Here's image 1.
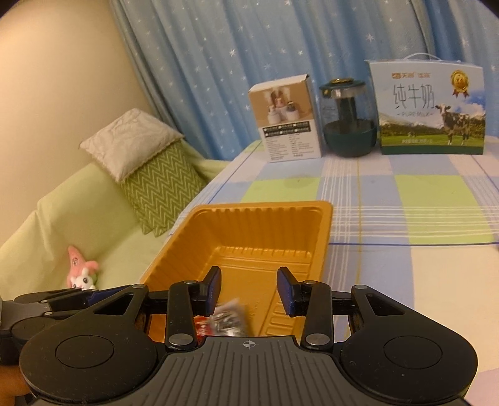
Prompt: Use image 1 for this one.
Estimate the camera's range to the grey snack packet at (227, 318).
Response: 24.0 cm

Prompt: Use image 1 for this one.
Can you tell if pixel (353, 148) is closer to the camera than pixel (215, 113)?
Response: yes

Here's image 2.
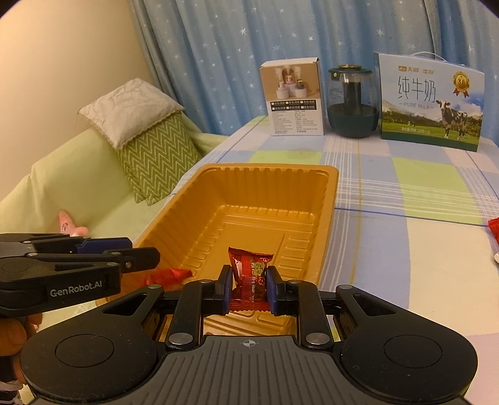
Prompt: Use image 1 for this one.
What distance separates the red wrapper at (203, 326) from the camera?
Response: 24.3 cm

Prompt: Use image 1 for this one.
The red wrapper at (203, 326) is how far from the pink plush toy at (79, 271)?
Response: 104.8 cm

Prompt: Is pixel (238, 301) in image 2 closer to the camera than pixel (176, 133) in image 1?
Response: yes

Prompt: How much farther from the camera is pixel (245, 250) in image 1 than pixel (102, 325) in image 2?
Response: 29.5 cm

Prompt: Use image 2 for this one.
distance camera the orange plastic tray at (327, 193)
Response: 25.7 cm

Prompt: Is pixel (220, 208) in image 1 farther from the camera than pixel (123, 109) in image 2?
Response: no

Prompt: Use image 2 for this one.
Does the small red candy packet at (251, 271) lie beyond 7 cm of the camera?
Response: yes

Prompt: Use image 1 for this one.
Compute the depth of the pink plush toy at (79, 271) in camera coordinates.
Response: 91.6 cm

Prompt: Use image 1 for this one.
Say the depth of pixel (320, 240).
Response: 23.4 cm

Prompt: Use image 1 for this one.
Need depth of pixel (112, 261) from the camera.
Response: 104.9 cm

